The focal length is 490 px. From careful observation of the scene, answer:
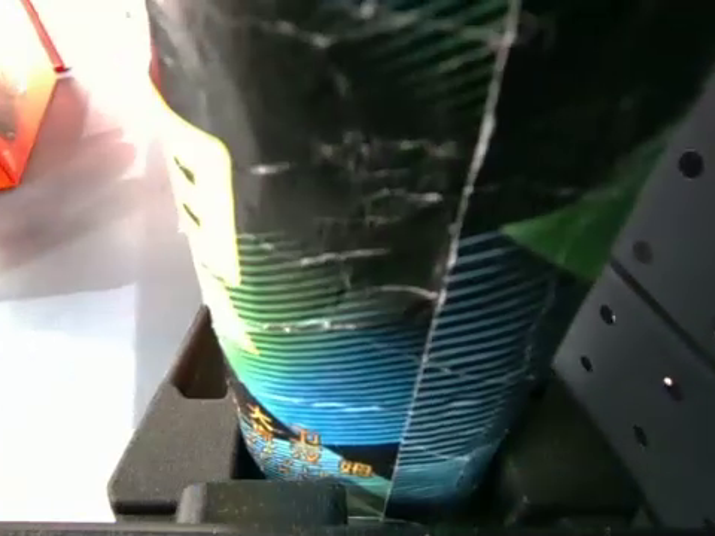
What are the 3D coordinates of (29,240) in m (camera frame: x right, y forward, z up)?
(-0.192, 0.266, 0.016)

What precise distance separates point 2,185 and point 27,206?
2.6cm

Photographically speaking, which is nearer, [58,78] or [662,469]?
[662,469]

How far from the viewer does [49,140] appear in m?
0.340

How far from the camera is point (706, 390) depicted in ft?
0.363

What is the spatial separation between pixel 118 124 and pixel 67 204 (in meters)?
0.097

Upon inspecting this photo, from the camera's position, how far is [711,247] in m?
0.100

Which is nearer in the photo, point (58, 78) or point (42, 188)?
point (42, 188)

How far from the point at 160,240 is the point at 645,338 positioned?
9.01 inches

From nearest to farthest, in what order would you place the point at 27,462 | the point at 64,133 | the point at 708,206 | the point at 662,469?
1. the point at 708,206
2. the point at 662,469
3. the point at 27,462
4. the point at 64,133

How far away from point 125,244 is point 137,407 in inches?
4.17

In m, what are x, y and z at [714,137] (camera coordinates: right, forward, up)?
(0.065, 0.095, 0.024)

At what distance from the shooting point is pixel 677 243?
10.7 centimetres

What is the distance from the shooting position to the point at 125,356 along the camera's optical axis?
208mm

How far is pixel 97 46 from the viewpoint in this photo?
46.0 centimetres

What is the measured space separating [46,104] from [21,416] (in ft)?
0.948

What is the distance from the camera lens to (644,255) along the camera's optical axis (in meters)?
0.116

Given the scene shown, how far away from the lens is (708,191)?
98mm

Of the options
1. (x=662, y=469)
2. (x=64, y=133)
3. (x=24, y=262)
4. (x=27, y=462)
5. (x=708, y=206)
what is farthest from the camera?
(x=64, y=133)

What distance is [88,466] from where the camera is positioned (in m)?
0.174

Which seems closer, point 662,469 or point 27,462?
point 662,469

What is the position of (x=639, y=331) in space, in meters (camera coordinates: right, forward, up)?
(0.068, 0.124, -0.015)
